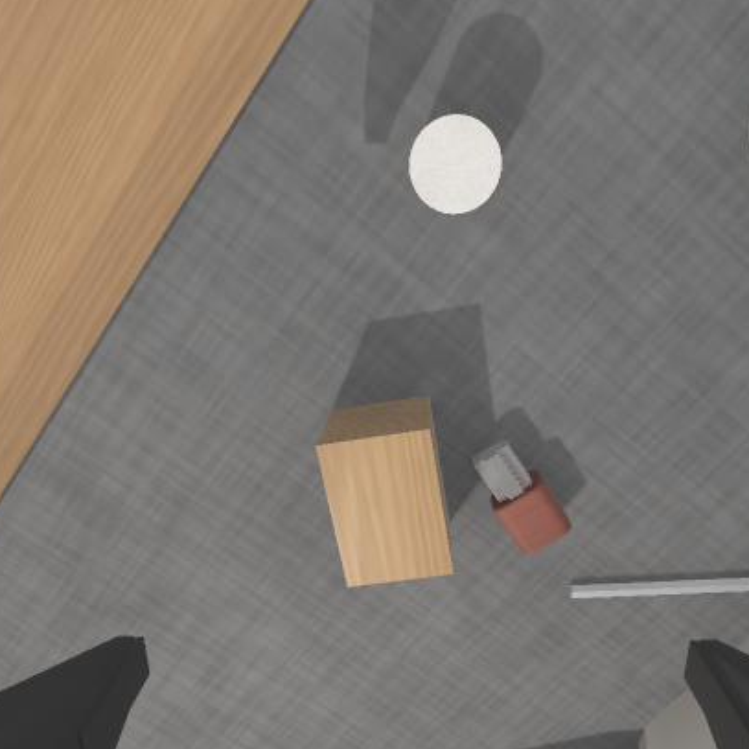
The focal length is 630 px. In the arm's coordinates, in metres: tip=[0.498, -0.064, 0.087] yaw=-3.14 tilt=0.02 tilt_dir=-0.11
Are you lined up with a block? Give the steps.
Block: at (385, 492)
Spot straight below the gripper: (418, 500)
Error right in the picture ≈ -0.009 m
Error up in the picture ≈ 0.003 m
Picture right, in the arm's axes = (cos(yaw), sin(yaw)) = (cos(-3.14), sin(-3.14)) = (-1.000, -0.002)
Picture up, in the arm's axes = (-sin(yaw), cos(yaw)) = (0.002, -1.000)
Move = error right × picture right + error up × picture up = -0.009 × (-1.000, -0.002) + 0.003 × (0.002, -1.000) = (0.009, -0.003) m
New position = tip + move = (0.498, -0.064) + (0.009, -0.003) = (0.507, -0.067) m
Length of the move = √(0.009² + (-0.003)²) = 0.009 m
Lined up (within 0.02 m)? 0.009 < 0.02, so yes
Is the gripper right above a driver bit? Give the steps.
Driver bit: at (661, 587)
Spot straight below the gripper: (418, 500)
Error right in the picture ≈ 0.080 m
Error up in the picture ≈ -0.043 m
Picture right, in the arm's axes = (cos(yaw), sin(yaw)) = (cos(-3.14), sin(-3.14)) = (-1.000, -0.002)
Picture up, in the arm's axes = (-sin(yaw), cos(yaw)) = (0.002, -1.000)
Move = error right × picture right + error up × picture up = 0.080 × (-1.000, -0.002) + (-0.043) × (0.002, -1.000) = (-0.080, 0.043) m
New position = tip + move = (0.498, -0.064) + (-0.080, 0.043) = (0.418, -0.021) m
Length of the move = √((-0.080)² + 0.043²) = 0.091 m
Lined up (within 0.02 m)? 0.091 ≥ 0.02, so no
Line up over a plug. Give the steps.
Plug: at (521, 499)
Spot straight below the gripper: (418, 500)
Error right in the picture ≈ 0.030 m
Error up in the picture ≈ -0.007 m
Picture right, in the arm's axes = (cos(yaw), sin(yaw)) = (cos(-3.14), sin(-3.14)) = (-1.000, -0.002)
Picture up, in the arm's axes = (-sin(yaw), cos(yaw)) = (0.002, -1.000)
Move = error right × picture right + error up × picture up = 0.030 × (-1.000, -0.002) + (-0.007) × (0.002, -1.000) = (-0.030, 0.007) m
New position = tip + move = (0.498, -0.064) + (-0.030, 0.007) = (0.468, -0.057) m
Length of the move = √((-0.030)² + 0.007²) = 0.031 m
Lined up to begin with (within 0.02 m)? 0.031 ≥ 0.02, so no
